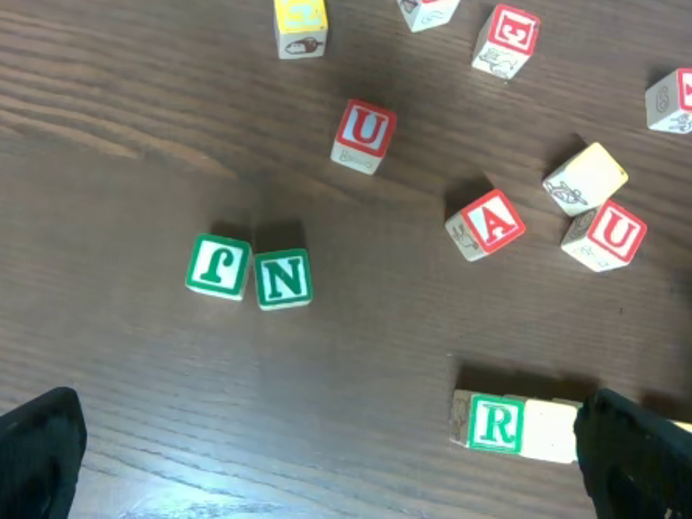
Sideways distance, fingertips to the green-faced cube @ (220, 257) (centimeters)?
It's 5.6 cm to the left.

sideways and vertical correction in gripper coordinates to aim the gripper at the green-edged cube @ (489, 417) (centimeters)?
Move the gripper 8.8 cm to the right and 13.1 cm down.

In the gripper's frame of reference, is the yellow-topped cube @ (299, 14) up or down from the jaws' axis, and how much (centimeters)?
Move 6.0 cm up.

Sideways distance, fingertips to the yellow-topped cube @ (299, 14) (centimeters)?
It's 1.5 cm to the left.

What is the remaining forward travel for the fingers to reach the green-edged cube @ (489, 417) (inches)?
5.1 in ahead.

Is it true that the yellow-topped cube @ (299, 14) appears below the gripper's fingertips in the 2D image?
Nope.

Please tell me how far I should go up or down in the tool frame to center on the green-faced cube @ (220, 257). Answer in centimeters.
Go 5.6 cm down.

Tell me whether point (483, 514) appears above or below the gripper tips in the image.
Point (483, 514) appears below the gripper tips in the image.

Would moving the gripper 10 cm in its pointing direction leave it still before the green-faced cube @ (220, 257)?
Yep.

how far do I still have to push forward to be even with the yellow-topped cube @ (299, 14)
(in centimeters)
About 26.4 cm along the axis.

